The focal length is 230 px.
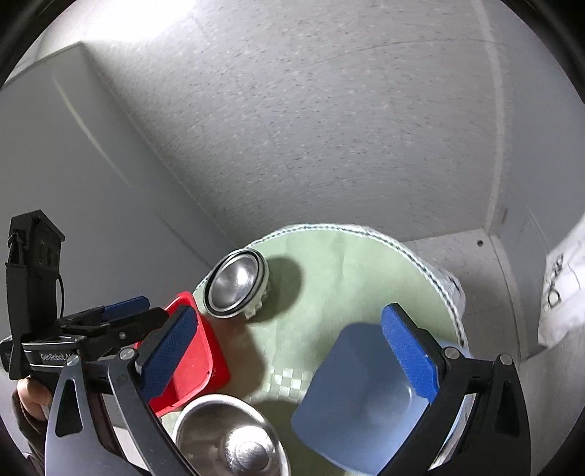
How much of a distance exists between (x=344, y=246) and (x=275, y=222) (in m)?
1.138

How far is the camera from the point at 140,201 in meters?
1.145

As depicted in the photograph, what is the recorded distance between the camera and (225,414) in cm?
25.6

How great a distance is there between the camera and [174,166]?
4.307ft

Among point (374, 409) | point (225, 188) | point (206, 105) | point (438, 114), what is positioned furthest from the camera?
point (225, 188)

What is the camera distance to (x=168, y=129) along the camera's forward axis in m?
1.109

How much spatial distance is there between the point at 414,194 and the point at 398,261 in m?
1.001

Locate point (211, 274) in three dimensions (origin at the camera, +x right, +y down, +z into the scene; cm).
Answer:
(-15.3, 7.2, 44.4)

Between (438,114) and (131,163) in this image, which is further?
(131,163)

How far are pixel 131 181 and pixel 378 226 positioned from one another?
1552 millimetres

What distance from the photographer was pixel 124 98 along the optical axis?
94.2 cm

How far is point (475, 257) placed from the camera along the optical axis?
107.2 centimetres

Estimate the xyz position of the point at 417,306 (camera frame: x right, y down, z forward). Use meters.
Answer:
(0.188, 0.098, 0.278)

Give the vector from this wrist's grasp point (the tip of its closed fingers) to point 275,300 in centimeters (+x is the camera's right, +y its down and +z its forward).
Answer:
(-2.1, 7.6, 27.5)

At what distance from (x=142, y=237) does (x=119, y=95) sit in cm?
93.8

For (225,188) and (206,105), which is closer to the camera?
(206,105)

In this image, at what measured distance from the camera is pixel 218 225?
1670mm

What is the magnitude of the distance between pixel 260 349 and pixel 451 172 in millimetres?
1248

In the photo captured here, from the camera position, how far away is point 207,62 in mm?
804

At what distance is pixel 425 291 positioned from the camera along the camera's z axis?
0.284m

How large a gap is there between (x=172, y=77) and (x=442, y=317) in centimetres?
139.8

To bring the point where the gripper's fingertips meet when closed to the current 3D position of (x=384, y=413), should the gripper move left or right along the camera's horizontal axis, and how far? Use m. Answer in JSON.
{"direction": "right", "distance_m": 0.124}

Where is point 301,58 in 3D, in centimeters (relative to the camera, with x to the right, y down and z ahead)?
(6.7, -77.2, 75.2)

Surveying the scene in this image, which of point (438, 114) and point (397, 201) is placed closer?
point (438, 114)

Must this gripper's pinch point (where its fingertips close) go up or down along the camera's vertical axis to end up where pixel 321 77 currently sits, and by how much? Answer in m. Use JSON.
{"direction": "up", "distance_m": 0.733}

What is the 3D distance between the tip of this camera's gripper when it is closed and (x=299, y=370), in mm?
233

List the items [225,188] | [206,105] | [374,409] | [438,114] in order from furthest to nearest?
1. [225,188]
2. [206,105]
3. [438,114]
4. [374,409]
